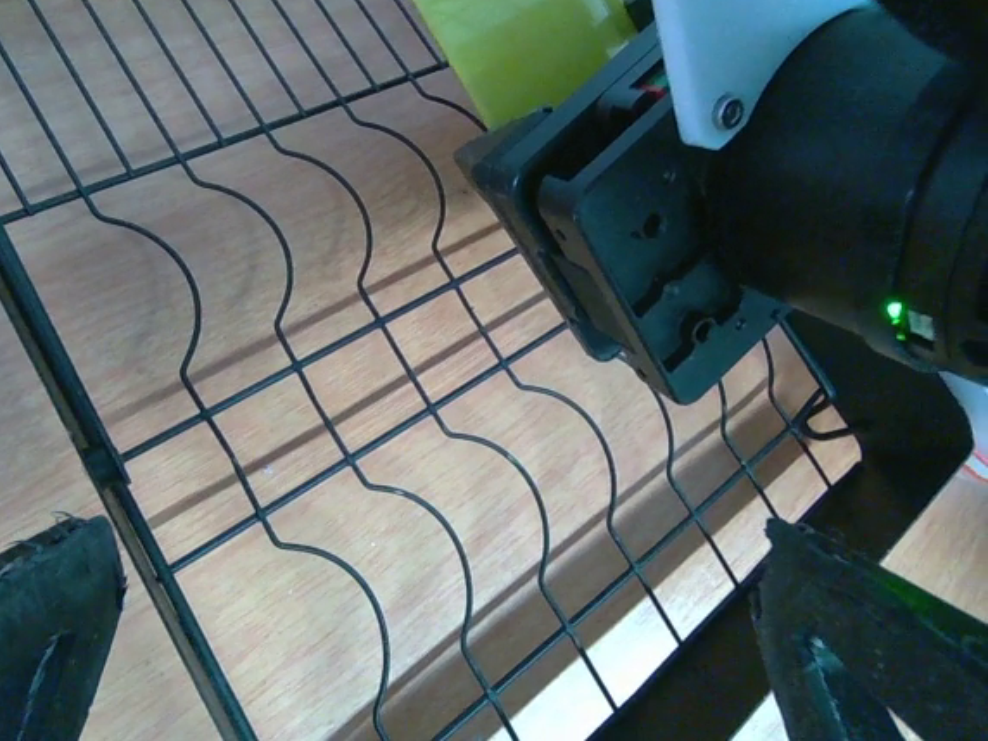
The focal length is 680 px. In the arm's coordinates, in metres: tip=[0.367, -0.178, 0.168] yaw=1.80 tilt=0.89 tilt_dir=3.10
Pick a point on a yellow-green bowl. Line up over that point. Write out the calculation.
Yellow-green bowl: pixel (525, 25)
Where the gripper would land: (290, 582)
Offset right in the image ≈ 0.035 m
Offset up in the image ≈ 0.143 m
Image right, in the arm's axes = (cos(yaw), sin(yaw)) = (cos(1.80), sin(1.80)) = (-0.227, 0.974)
Image up, in the arm's axes = (-sin(yaw), cos(yaw)) = (-0.974, -0.227)
Move = offset right * image right + offset up * image up = 0.035 * (-0.227, 0.974) + 0.143 * (-0.974, -0.227) = (-0.147, 0.002) m
Target = tip + move = (0.367, -0.178) + (-0.147, 0.002) = (0.220, -0.176) m
Distance to move = sqrt((-0.147)^2 + 0.002^2) = 0.147 m
Lined up already (within 0.02 m)? 0.147 >= 0.02, so no
